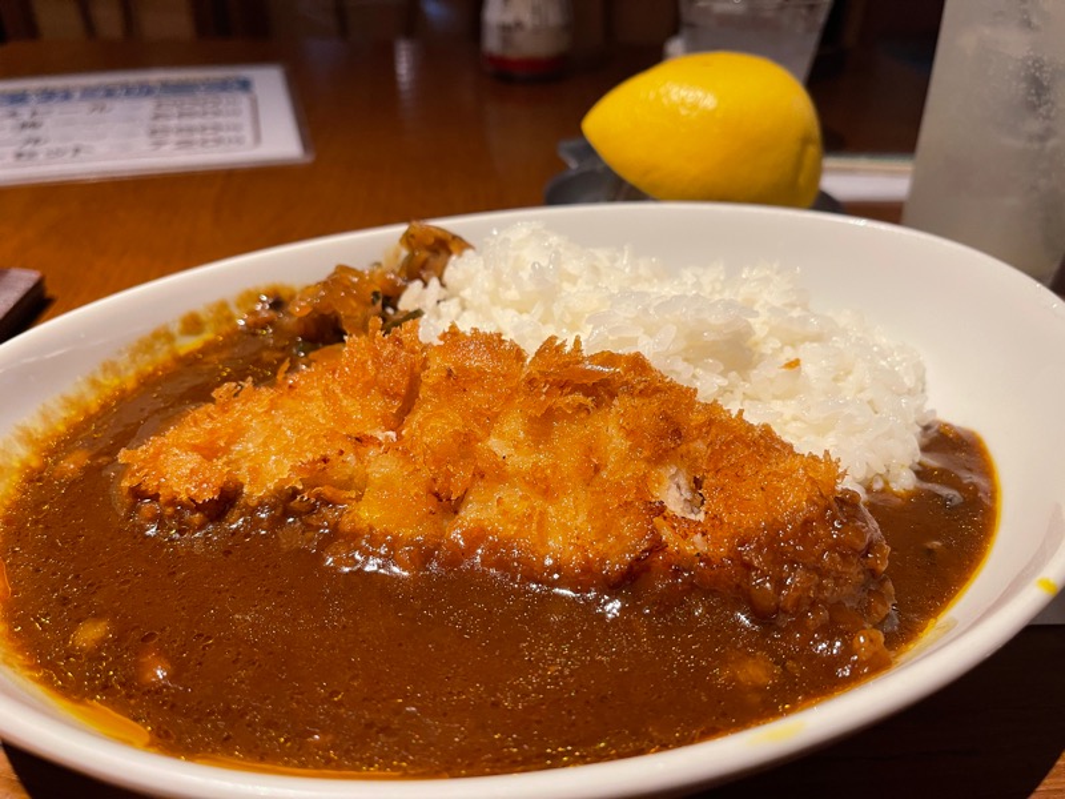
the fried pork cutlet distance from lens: 237 mm
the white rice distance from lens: 281 mm
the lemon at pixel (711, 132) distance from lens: 336 mm
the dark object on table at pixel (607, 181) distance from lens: 398 mm
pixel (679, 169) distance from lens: 345 mm
